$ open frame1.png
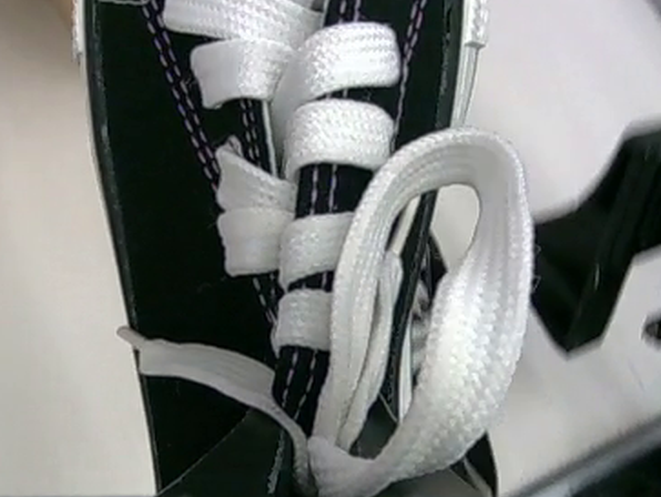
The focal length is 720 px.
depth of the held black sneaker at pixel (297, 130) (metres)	0.119
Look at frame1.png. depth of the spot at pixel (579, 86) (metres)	0.600
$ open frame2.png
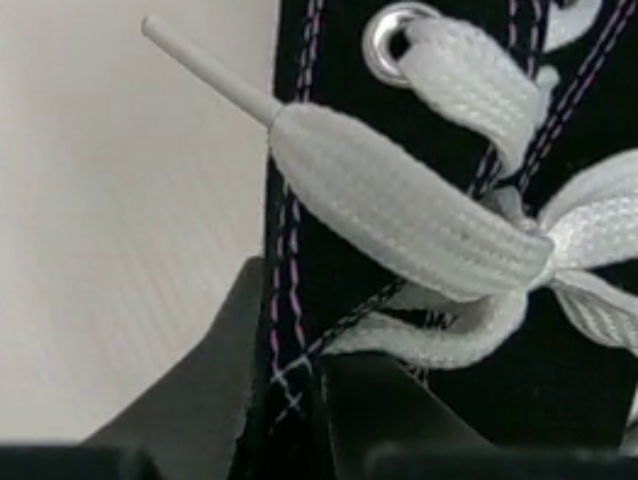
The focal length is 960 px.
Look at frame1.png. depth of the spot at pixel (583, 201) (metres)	0.273
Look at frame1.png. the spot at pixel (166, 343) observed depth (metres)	0.141
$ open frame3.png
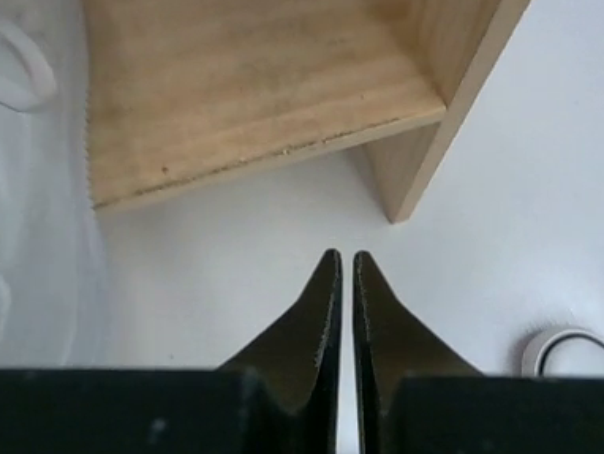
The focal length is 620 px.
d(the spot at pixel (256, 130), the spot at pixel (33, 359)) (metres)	0.136
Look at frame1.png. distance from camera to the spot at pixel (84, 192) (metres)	0.506
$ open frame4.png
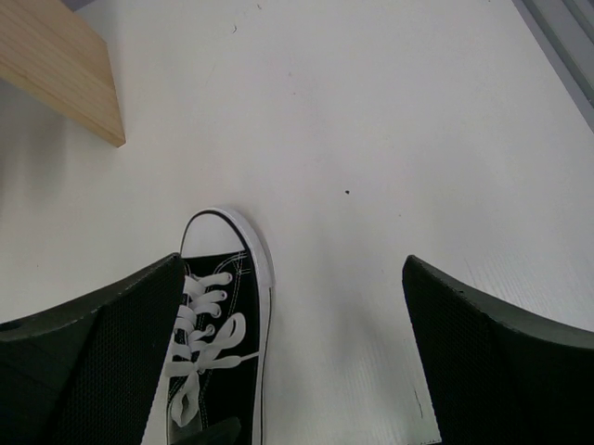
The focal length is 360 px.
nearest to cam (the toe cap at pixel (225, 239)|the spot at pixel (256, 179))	toe cap at pixel (225, 239)
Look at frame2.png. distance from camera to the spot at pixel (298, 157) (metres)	0.101
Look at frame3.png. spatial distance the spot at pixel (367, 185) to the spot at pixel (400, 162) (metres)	0.098
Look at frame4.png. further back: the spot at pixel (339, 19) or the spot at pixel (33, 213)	spot at pixel (33, 213)
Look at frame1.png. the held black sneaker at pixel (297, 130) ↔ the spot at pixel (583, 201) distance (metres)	0.184
